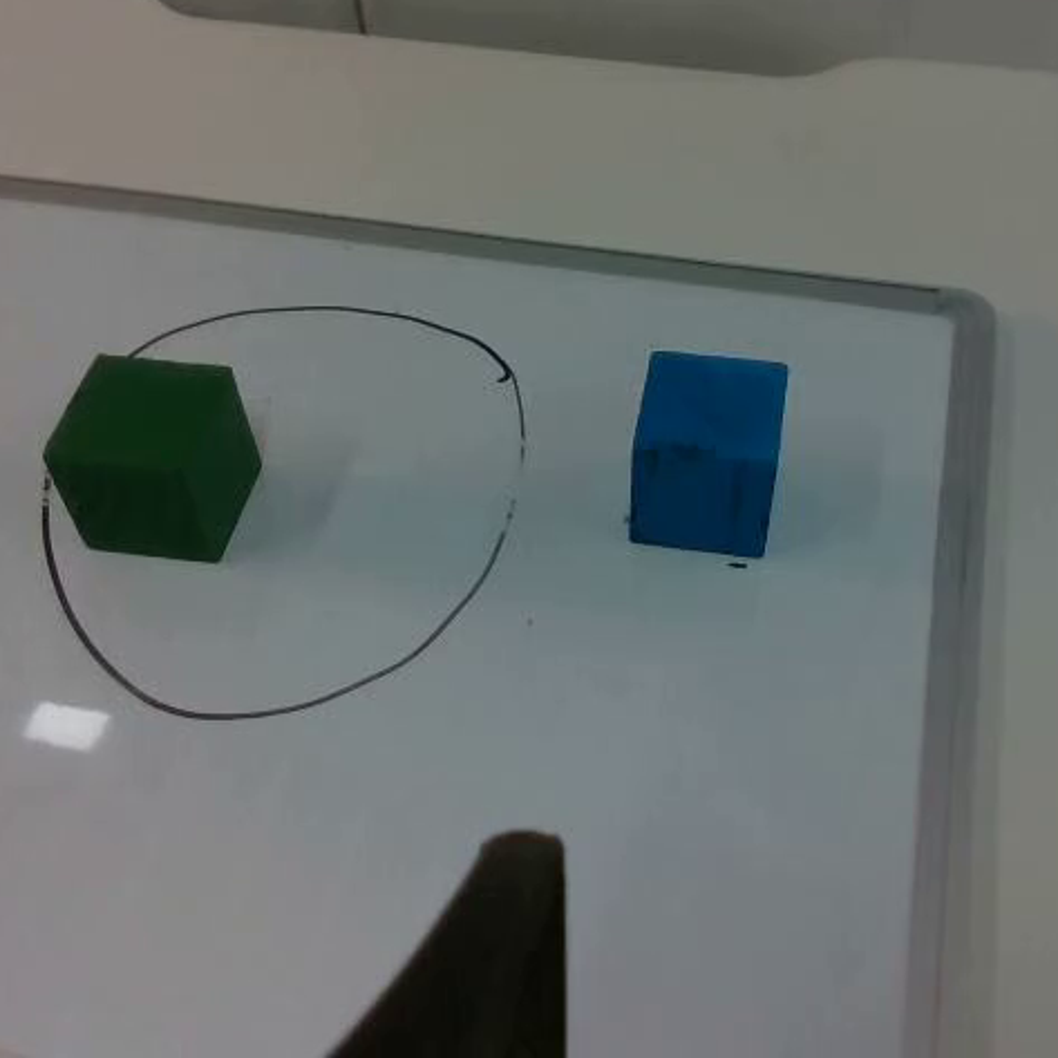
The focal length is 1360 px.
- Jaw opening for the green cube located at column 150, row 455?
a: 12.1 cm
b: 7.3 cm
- b
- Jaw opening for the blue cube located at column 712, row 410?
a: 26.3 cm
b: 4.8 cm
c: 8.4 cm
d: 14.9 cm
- b
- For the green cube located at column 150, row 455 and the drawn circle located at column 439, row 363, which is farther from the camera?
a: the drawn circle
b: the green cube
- a
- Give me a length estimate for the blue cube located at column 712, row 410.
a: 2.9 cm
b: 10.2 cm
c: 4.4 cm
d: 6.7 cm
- d
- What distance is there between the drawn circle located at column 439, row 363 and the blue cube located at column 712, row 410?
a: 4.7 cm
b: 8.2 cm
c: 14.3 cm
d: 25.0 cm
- c
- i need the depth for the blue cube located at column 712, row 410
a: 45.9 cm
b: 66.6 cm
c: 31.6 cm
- a
